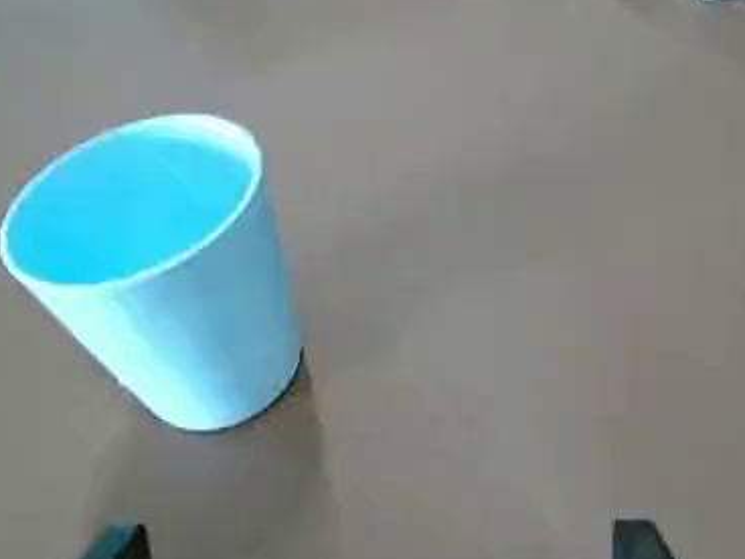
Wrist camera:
the cup at (142, 237)_width: 10 centimetres.
estimated depth of the cup at (142, 237): 27 centimetres.
